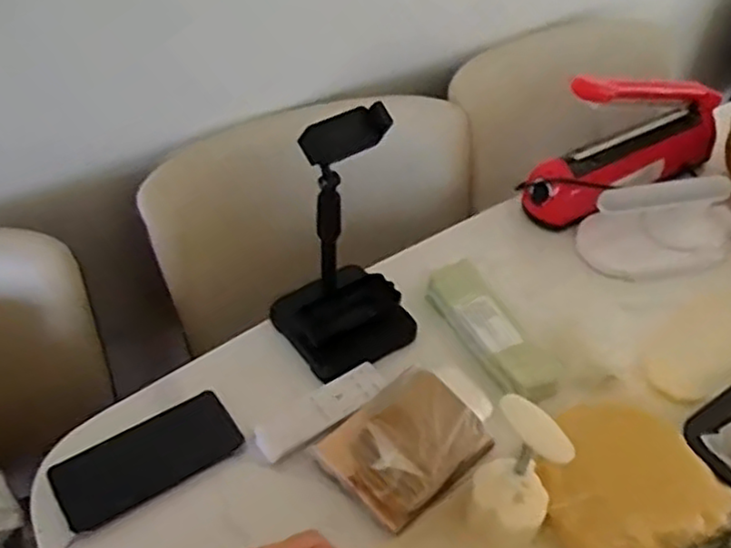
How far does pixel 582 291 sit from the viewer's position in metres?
0.82

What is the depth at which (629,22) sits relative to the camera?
1.14 meters

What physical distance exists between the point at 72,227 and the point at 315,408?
363 millimetres

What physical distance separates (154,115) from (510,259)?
1.468 feet

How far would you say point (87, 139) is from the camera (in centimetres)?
76.4

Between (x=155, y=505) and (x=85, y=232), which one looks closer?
(x=155, y=505)

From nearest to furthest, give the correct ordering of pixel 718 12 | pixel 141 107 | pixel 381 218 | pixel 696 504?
pixel 696 504 < pixel 141 107 < pixel 381 218 < pixel 718 12

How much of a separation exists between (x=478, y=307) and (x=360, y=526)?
0.814ft

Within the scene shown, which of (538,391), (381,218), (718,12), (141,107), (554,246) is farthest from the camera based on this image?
(718,12)

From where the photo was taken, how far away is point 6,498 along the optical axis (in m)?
0.61

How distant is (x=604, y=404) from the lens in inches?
26.35

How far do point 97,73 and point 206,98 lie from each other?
0.569ft

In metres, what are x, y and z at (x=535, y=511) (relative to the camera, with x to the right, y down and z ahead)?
(0.138, 0.192, 0.567)

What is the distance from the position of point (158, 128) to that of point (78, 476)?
386mm

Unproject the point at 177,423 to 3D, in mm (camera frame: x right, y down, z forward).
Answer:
(-179, 142, 666)

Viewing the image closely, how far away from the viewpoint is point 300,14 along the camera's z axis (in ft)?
2.64

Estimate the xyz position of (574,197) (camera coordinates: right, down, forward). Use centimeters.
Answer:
(25.8, -9.5, 86.4)

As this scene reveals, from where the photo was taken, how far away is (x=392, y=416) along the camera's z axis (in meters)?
0.56

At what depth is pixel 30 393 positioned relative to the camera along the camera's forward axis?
2.589 feet

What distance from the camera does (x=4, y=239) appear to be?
0.72m

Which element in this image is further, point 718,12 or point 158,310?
point 718,12

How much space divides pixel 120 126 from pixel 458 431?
489mm

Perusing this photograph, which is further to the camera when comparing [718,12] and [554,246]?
[718,12]
